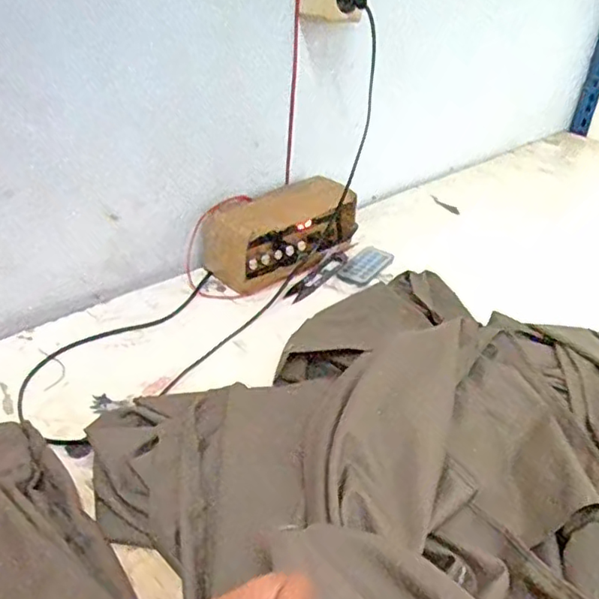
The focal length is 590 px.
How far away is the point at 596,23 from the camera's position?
3.436ft

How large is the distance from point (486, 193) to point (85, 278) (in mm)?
610

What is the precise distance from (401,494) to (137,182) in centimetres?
39.1

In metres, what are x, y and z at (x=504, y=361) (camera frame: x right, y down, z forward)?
(0.158, 0.048, 0.455)

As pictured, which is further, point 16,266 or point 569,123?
point 569,123

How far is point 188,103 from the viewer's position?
57.7 cm

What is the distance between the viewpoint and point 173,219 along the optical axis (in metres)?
0.640

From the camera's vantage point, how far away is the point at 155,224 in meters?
0.629

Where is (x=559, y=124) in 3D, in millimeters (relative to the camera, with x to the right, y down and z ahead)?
(494, -333, 1126)

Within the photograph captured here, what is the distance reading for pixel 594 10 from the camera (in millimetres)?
1014

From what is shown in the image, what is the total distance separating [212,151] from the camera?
63.4 centimetres

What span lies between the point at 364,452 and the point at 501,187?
68.5 centimetres

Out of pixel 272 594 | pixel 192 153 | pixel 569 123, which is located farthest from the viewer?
pixel 569 123

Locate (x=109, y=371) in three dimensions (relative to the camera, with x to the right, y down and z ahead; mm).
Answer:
(-175, 66, 544)

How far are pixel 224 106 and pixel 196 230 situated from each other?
0.137 metres

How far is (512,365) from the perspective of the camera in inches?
17.94

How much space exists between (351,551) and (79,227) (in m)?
0.398

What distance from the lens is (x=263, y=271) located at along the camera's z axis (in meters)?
0.671

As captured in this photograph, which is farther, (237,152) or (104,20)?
(237,152)

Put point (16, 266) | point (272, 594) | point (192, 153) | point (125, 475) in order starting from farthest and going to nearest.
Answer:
point (192, 153), point (16, 266), point (125, 475), point (272, 594)

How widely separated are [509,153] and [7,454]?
0.917 metres

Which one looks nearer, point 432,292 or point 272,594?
point 272,594

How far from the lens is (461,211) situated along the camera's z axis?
860 millimetres
